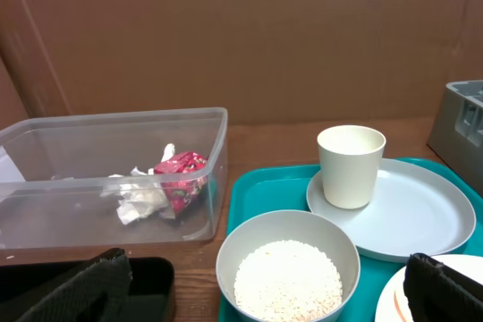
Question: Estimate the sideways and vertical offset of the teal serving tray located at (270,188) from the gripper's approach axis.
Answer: right: 0.3 centimeters, down: 14.3 centimeters

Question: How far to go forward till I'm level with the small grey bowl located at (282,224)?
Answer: about 17.0 centimeters

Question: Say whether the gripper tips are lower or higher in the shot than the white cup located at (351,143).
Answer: lower

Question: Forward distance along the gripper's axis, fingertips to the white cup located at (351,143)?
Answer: about 26.2 centimeters

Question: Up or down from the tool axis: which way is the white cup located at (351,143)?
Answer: down

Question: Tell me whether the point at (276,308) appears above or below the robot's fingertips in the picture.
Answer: below

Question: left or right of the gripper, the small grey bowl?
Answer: right

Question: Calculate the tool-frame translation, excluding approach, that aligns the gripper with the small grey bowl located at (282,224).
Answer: right: 1.5 centimeters, down: 11.9 centimeters

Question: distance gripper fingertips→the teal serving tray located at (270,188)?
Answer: about 31.7 centimeters

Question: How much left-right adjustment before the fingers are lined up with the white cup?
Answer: right: 10.4 centimeters

